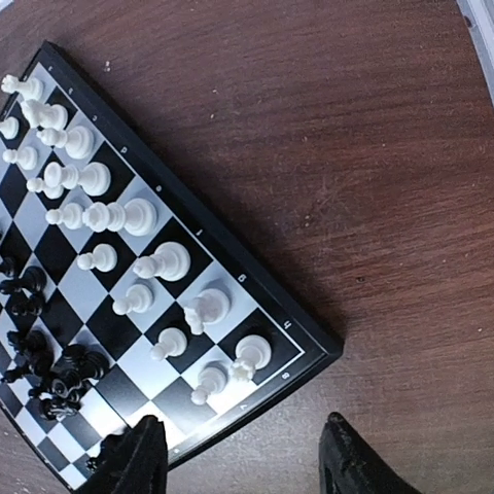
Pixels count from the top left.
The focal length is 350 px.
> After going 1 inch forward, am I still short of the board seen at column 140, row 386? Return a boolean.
true
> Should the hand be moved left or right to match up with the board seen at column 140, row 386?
That's left.
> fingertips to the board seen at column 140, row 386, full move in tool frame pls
The gripper should go 6.0 cm left, 7.1 cm down and 8.3 cm forward.
